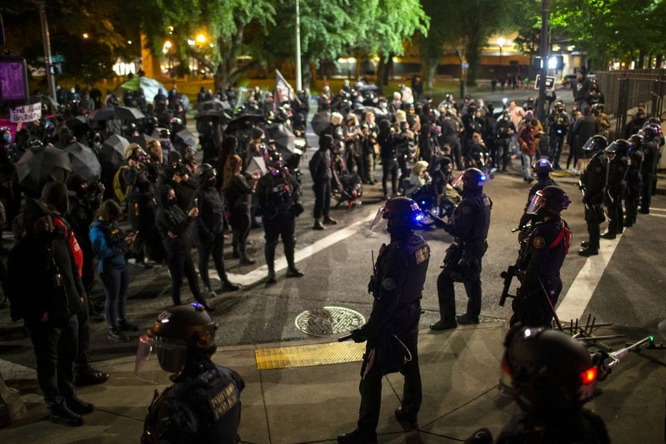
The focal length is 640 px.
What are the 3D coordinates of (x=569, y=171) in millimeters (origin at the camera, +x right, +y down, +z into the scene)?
(6611, -1418, 17906)

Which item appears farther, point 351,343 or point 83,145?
point 83,145

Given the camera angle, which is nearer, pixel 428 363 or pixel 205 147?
pixel 428 363

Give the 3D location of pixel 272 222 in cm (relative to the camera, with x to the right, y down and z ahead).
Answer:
(-84, 0, 896)

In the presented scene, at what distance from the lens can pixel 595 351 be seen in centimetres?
671

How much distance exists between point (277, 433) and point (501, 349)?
275cm

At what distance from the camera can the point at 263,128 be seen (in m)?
14.7

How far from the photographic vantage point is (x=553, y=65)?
26359 mm

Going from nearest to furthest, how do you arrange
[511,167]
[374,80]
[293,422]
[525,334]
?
[525,334], [293,422], [511,167], [374,80]

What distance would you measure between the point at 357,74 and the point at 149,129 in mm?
42648

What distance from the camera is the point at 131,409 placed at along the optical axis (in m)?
5.75

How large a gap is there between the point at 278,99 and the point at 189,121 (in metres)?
12.5

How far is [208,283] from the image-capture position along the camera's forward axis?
8719 mm

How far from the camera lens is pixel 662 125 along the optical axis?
18.3 metres

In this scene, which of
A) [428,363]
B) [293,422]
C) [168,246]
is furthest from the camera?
[168,246]

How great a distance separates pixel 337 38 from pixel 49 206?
91.0 feet

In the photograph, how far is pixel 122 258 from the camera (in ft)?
23.5

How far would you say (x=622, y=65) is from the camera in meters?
35.9

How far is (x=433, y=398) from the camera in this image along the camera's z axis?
585 centimetres

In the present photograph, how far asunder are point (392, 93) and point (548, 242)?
133 ft

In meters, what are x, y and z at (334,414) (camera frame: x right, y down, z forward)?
(0.02, 1.69, 5.61)

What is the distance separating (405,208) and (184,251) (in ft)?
11.7

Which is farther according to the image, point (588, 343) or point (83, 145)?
point (83, 145)
